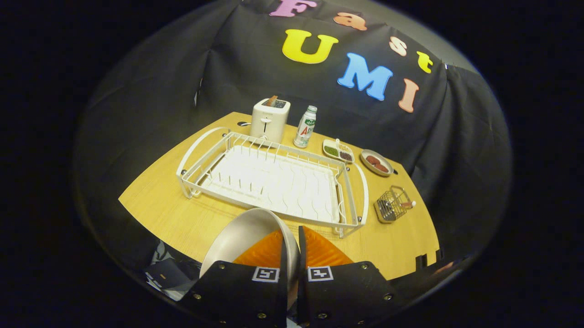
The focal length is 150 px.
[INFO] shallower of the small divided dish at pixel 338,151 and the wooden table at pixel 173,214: the wooden table
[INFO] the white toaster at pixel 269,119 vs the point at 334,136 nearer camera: the white toaster at pixel 269,119
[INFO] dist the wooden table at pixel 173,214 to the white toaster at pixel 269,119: 436 mm
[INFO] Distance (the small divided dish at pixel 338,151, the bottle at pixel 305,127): 218 mm
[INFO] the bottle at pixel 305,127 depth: 540 mm
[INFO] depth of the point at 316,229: 314 mm
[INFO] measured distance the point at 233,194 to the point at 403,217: 560 mm
